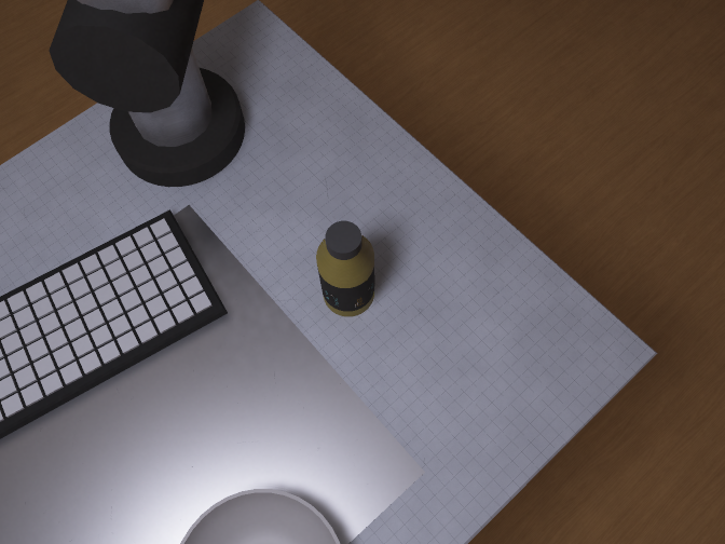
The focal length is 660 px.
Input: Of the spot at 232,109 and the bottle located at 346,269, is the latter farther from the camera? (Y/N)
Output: N.
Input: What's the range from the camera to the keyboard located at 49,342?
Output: The camera is 24.1 inches from the keyboard located at 49,342.
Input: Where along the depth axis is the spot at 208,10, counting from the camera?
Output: The spot at 208,10 sits about 67.4 inches away.
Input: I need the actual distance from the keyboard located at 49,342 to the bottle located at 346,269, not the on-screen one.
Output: 11.7 inches
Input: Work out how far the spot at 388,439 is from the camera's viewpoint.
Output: I'd say 23.1 inches.
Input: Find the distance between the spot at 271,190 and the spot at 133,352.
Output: Approximately 8.6 inches.
